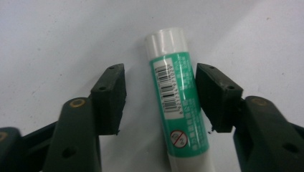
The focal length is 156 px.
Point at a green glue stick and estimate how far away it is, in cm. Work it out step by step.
Location: (178, 97)
Endpoints: (159, 106), (198, 98)
Span in pixels = sqrt((198 - 159)^2 + (106 - 98)^2) = 40 px
True span: about 2.2 cm
Distance from the camera = focal length * true span / span in pixels = 156 * 2.2 / 40 = 8.6 cm
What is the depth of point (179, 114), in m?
0.085
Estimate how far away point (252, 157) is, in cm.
5.6
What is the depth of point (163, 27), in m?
0.109
